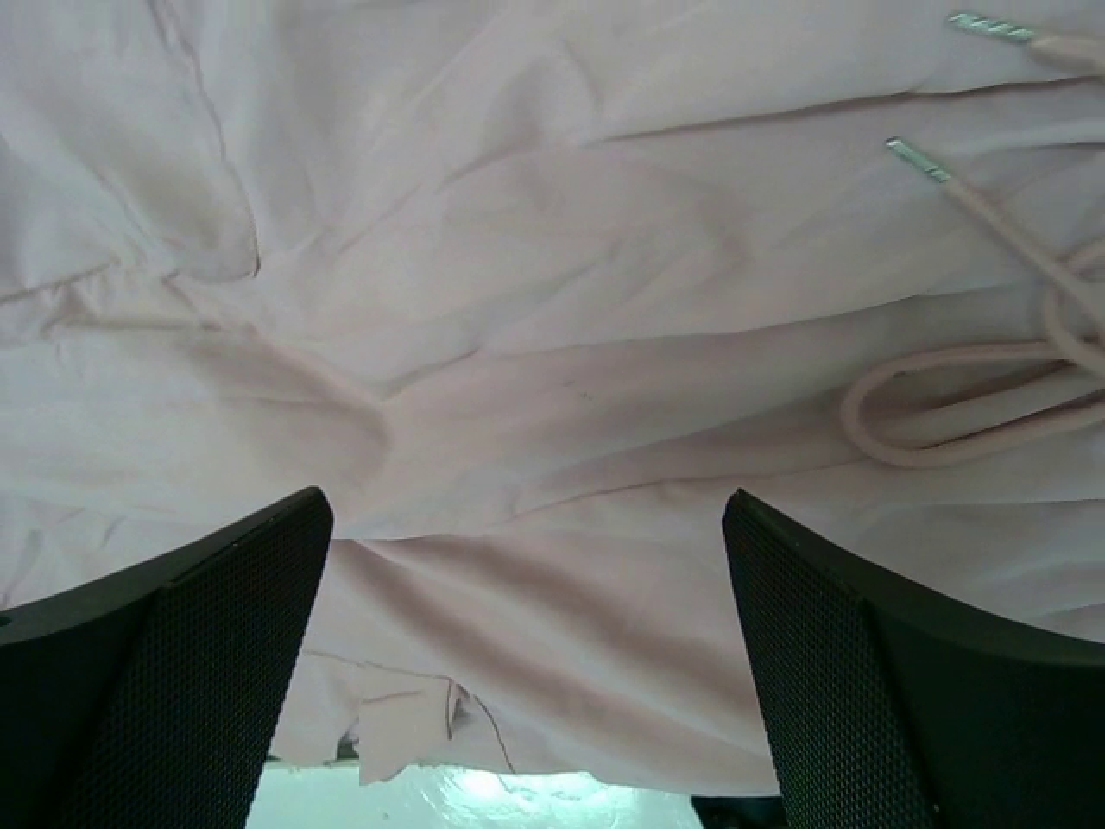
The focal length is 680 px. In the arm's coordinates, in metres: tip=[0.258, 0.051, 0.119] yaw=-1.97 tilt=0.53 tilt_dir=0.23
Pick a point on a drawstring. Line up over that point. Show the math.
Drawstring: at (1073, 294)
Going straight down, the gripper lands at: (625, 357)
Offset right in the image ≈ 0.117 m
Offset up in the image ≈ 0.036 m
Image right, in the arm's axes = (cos(yaw), sin(yaw)) = (cos(-1.97), sin(-1.97)) = (-0.389, -0.921)
Image up, in the arm's axes = (-sin(yaw), cos(yaw)) = (0.921, -0.389)
Move = offset right × image right + offset up × image up = 0.117 × (-0.389, -0.921) + 0.036 × (0.921, -0.389) = (-0.012, -0.122) m
Goal = tip + move = (0.258, 0.051) + (-0.012, -0.122) = (0.246, -0.071) m
Distance to move = √((-0.012)² + (-0.122)²) = 0.123 m
Lined up to begin with (within 0.02 m)? 0.123 ≥ 0.02, so no
